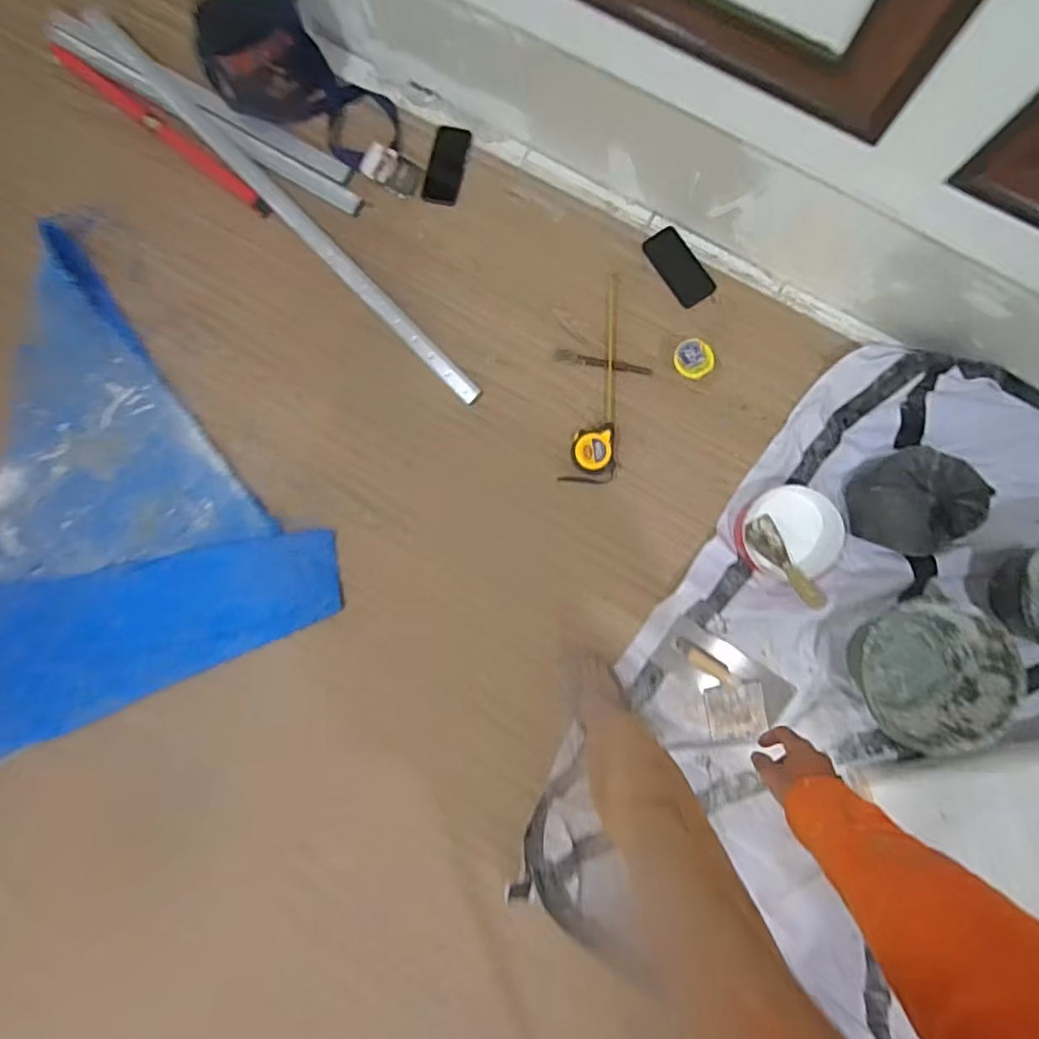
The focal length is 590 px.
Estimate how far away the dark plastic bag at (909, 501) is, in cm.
107.0
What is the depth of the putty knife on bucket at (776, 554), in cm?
112.4
